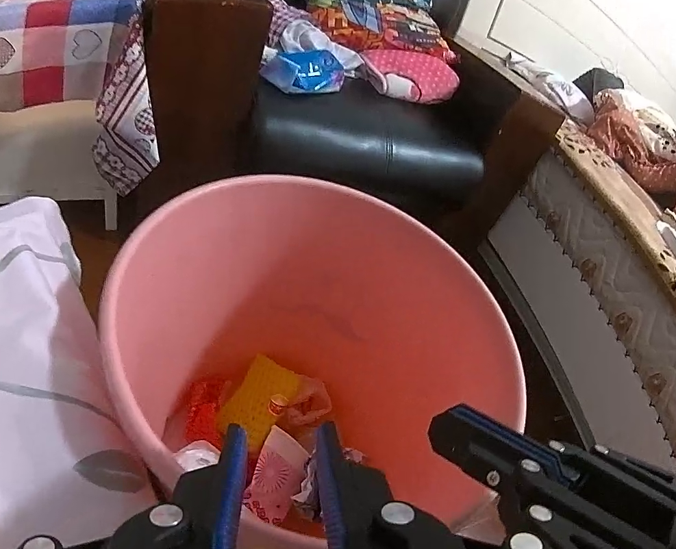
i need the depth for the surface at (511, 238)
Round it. I'd estimate 110 cm.
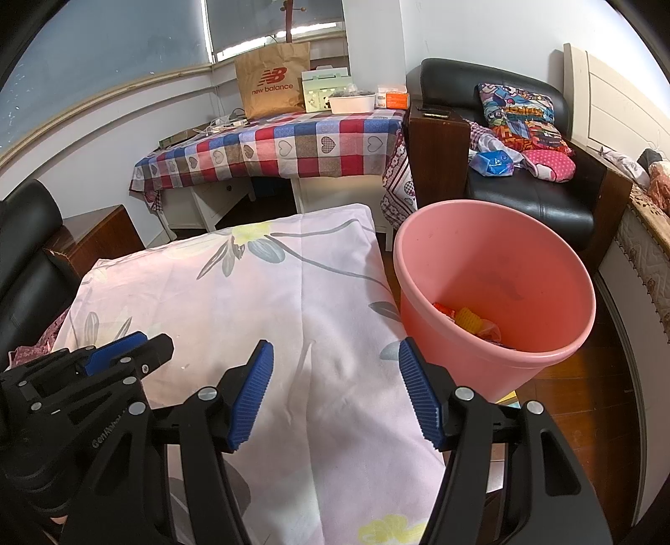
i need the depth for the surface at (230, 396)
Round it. I'd estimate 7 cm.
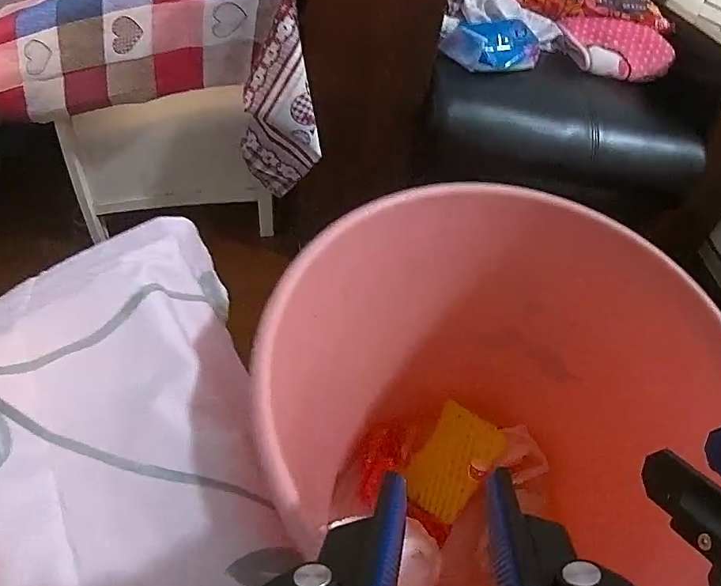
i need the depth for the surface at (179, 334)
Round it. I'd estimate 20 cm.
